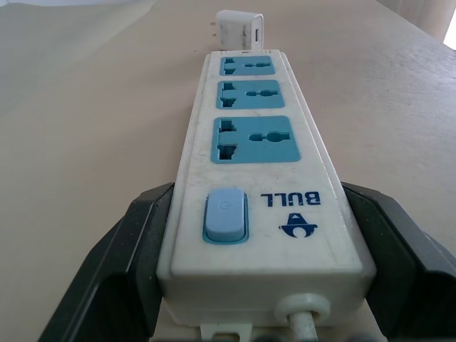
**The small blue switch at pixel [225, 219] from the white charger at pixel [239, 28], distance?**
25.1 centimeters

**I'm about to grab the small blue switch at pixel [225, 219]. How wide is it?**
1.1 centimeters

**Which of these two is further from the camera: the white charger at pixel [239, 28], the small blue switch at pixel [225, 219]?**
the white charger

